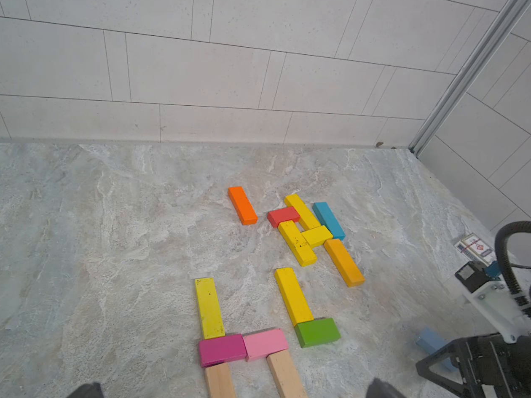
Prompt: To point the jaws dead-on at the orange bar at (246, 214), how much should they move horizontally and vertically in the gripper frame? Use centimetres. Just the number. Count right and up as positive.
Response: 1.7, -11.7

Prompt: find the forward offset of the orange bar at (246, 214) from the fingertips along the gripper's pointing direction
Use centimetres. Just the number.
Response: 41.0

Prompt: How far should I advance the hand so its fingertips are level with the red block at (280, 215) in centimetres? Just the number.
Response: 42.1

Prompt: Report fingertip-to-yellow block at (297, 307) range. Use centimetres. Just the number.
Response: 33.9

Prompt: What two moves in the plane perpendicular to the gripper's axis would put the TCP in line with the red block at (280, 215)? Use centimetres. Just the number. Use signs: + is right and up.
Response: 8.1, -12.5

